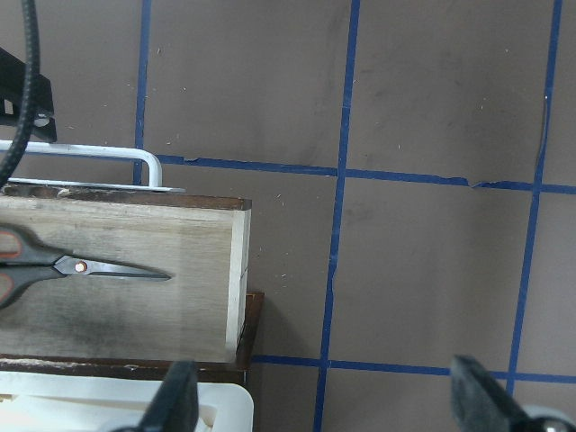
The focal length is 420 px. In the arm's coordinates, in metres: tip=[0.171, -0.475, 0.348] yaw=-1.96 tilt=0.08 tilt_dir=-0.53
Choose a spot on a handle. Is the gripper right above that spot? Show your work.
Handle: pixel (16, 278)
Going straight down, the gripper lands at: (299, 257)
Gap right in the picture ≈ -0.226 m
Gap up in the picture ≈ 0.010 m, ignoring height (the point only appears below the landing spot because of the viewpoint)
Picture right, in the arm's axes = (cos(yaw), sin(yaw)) = (cos(-1.96), sin(-1.96)) = (-0.379, -0.925)
Picture up, in the arm's axes = (-sin(yaw), cos(yaw)) = (0.925, -0.379)
Move = gap right · picture right + gap up · picture up = -0.226 · (-0.379, -0.925) + 0.010 · (0.925, -0.379) = (0.095, 0.205) m
New position = tip + move = (0.171, -0.475) + (0.095, 0.205) = (0.266, -0.270) m
Length of the move = √(0.095² + 0.205²) = 0.226 m
Lined up (within 0.02 m)? 0.226 ≥ 0.02, so no
